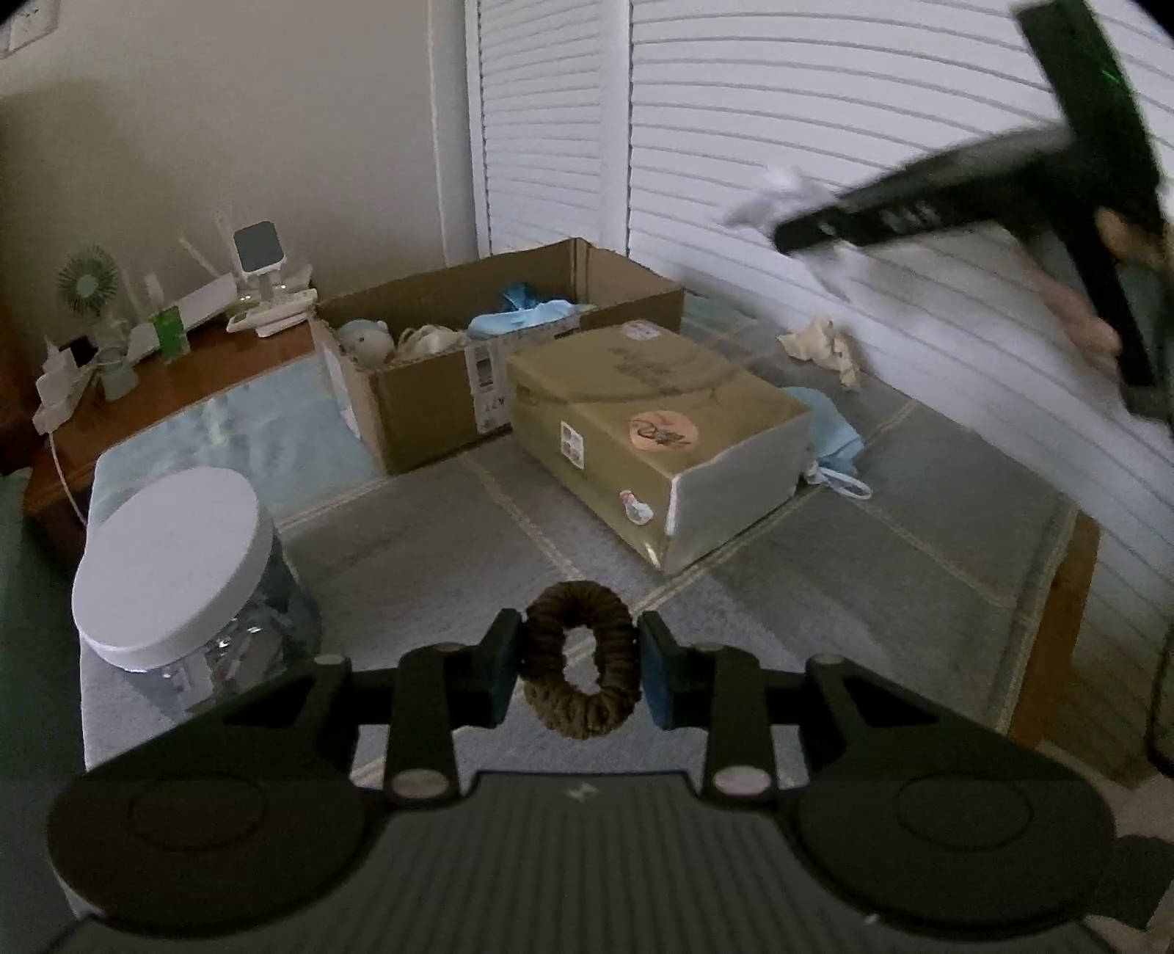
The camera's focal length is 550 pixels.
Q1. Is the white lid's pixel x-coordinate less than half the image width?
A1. yes

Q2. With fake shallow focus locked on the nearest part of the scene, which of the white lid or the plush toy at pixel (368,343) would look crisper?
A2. the white lid

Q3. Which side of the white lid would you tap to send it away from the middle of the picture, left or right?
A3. right

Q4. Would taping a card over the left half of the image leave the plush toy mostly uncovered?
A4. no

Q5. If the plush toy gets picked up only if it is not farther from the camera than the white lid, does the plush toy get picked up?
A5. no

